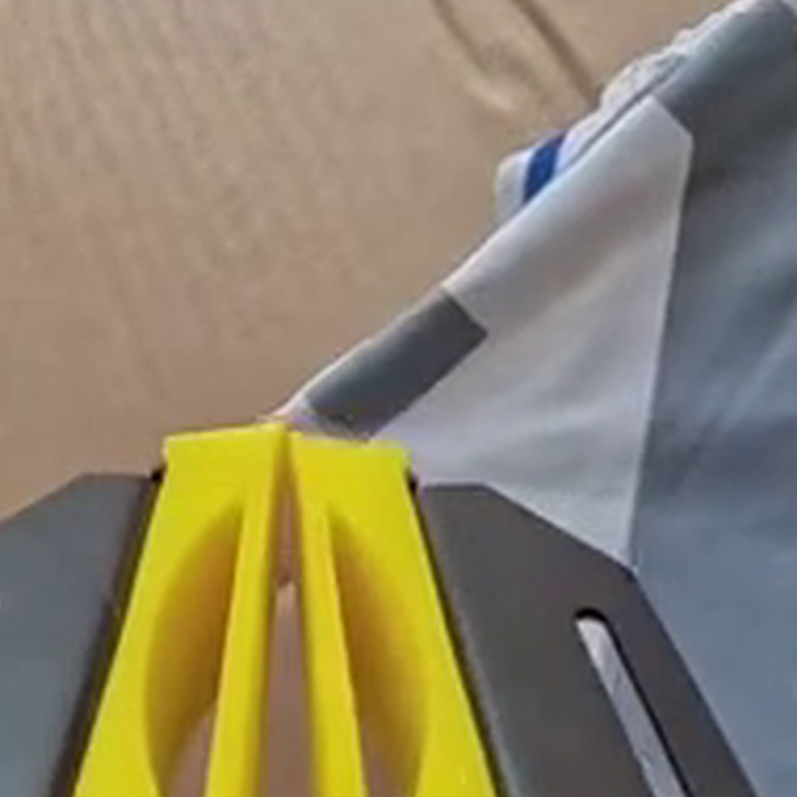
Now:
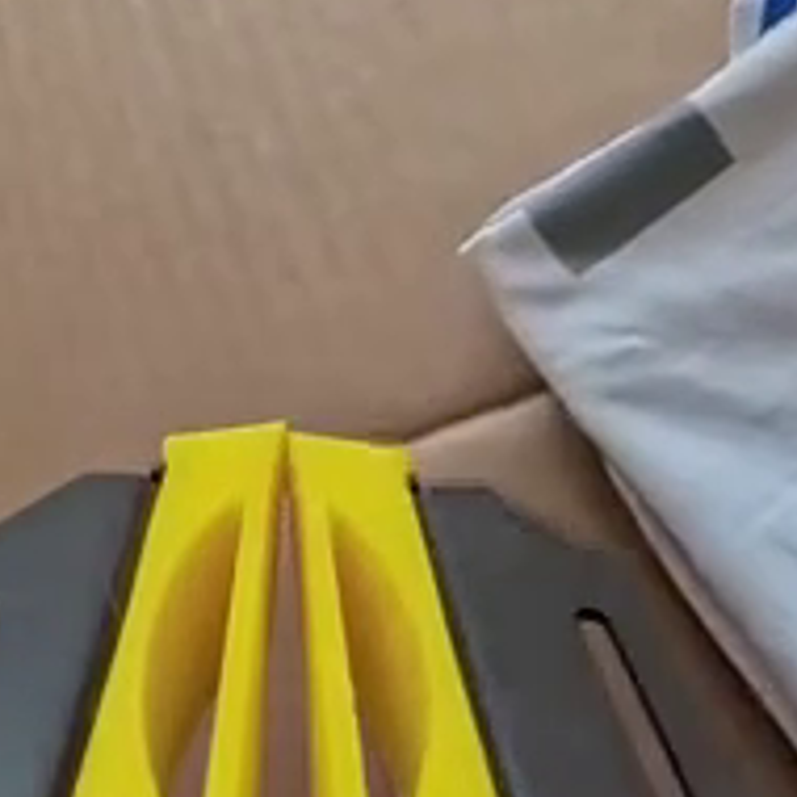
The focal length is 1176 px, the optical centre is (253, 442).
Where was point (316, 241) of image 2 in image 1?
[157, 422]
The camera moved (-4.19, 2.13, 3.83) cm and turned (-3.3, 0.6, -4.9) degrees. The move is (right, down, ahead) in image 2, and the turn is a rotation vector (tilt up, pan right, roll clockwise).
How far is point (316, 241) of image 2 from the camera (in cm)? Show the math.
Same point in image 1: (157, 422)
Lens distortion: small
With the camera's turn undone = (157, 422) rotated by (3.3, -0.6, 4.9) degrees = (149, 345)
Disparity in x = 149 − 316 = -167 px
Pixels from centre = 149 − 253 = -104 px
Depth = (focal length × move right − pixels from centre × move ahead) / disparity = (1176 × (-4.19) − (-104) × 3.83) / (-167) = (-4927.44 − (-398.32)) / (-167) = -4529.12 / (-167) = 27.1 cm
